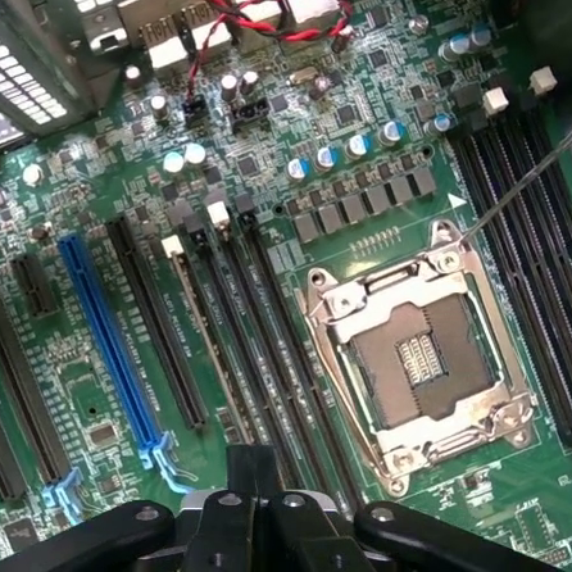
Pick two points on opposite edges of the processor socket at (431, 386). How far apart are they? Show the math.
Physical span ≈ 8.3 cm
Endpoints: (385, 268), (458, 454)
Span in the image = sqrt((458 - 385)^2 + (454 - 268)^2) = 200 px
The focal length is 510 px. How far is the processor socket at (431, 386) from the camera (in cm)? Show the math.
Distance from the camera = focal length * physical span / span in the image = 510 * 8.3 / 200 = 21.2 cm
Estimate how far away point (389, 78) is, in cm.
20.9
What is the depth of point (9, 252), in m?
0.208
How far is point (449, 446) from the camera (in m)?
0.208
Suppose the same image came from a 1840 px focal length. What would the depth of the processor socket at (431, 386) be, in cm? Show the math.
Distance from the camera = focal length * physical span / span in the image = 1840 * 8.3 / 200 = 76.4 cm
